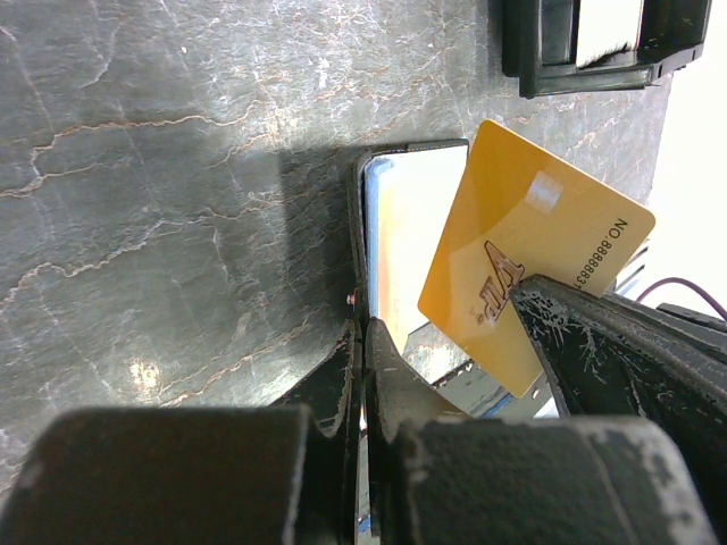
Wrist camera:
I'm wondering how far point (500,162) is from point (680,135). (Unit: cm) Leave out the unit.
65.4
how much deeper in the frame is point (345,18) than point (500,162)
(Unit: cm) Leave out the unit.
3.3
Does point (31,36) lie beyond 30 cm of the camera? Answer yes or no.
No.
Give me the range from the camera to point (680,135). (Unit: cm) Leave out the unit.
63.2
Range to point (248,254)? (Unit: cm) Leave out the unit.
16.7
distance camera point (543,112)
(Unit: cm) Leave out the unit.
32.7
